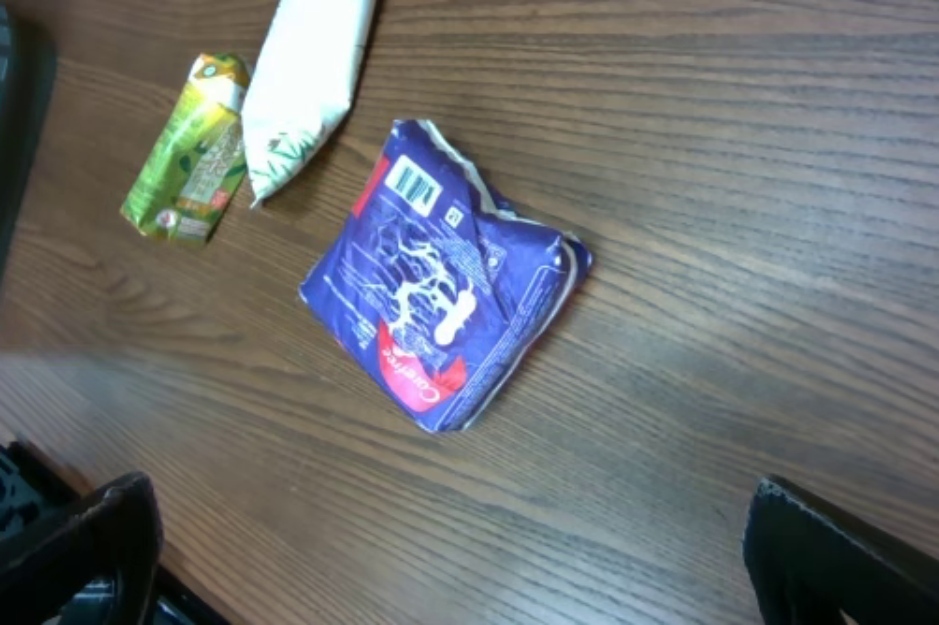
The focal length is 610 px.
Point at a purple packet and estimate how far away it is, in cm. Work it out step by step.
Position in the image: (436, 289)
Opposite edges: (352, 215), (524, 353)
Size in the image = √((524 - 352)² + (353 - 215)²) = 221 px
Real size ≈ 12.1 cm
Distance = focal length × real size / size in the image = 610 × 12.1 / 221 = 33.4 cm
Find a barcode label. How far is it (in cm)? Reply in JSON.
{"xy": [410, 182], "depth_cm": 32.1}
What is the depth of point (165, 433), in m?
0.490
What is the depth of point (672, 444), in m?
0.314
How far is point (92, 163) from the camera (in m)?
0.547
